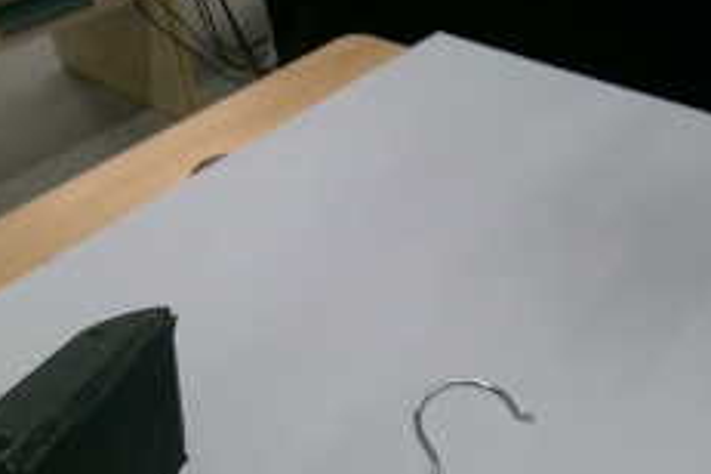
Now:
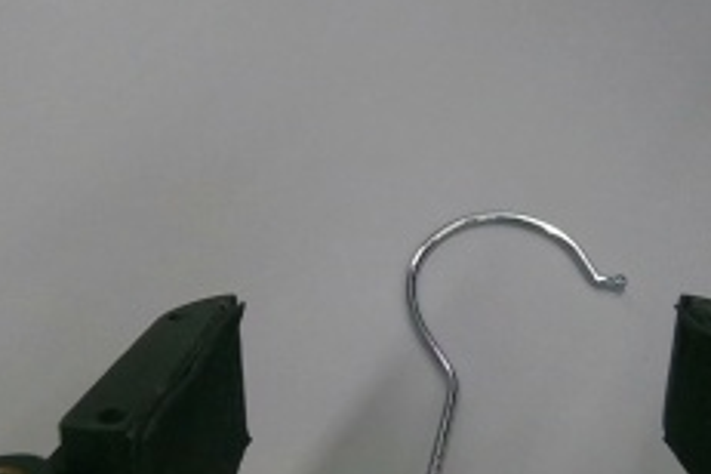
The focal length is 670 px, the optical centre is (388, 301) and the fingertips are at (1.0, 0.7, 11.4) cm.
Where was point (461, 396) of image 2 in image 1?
[442, 470]
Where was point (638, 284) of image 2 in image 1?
[542, 418]
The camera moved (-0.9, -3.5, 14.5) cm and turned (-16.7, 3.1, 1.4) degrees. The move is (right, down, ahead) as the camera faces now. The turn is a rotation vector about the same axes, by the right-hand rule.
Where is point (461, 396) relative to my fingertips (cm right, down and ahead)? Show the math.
Match in image 1: (442, 470)
Lens distortion: small
Without the rotation = (442, 470) rotated by (16.7, -3.1, -1.4) degrees = (406, 270)
Shift in y = 270 - 396 = -126 px
Pixels from centre = 270 - 301 = -31 px
Depth = (focal length × move down - pixels from centre × move ahead) / shift = (670 × (-3.5) - (-31) × 14.5) / (-126) = (-2345 - (-449.5)) / (-126) = -1895.5 / (-126) = 15.0 cm
Right of the camera = (x - centre x) × depth / focal length = (461 - 388) × 15.0 / 670 = 1.6 cm
Down from the camera = (y - centre y) × depth / focal length = (396 - 301) × 15.0 / 670 = 2.1 cm
Offset = (right, down, depth) - fingertips = (1.6, 2.1, 15.0) - (1.0, 0.7, 11.4) = (0.6, 1.4, 3.6) cm
Between the fingers? no
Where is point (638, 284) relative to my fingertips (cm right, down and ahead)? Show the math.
Match in image 1: (542, 418)
Lens distortion: small
Without the rotation = (542, 418) rotated by (16.7, -3.1, -1.4) degrees = (503, 218)
Shift in x = 503 - 638 = -135 px
Pixels from centre = 503 - 388 = 115 px
Depth = (focal length × move right - pixels from centre × move ahead) / shift = (670 × (-0.9) - 115 × 14.5) / (-135) = (-603 - 1667.5) / (-135) = -2270.5 / (-135) = 16.8 cm
Right of the camera = (x - centre x) × depth / focal length = (638 - 388) × 16.8 / 670 = 6.3 cm
Down from the camera = (y - centre y) × depth / focal length = (284 - 301) × 16.8 / 670 = -0.4 cm
Offset = (right, down, depth) - fingertips = (6.3, -0.4, 16.8) - (1.0, 0.7, 11.4) = (5.3, -1.1, 5.4) cm
Between the fingers? no
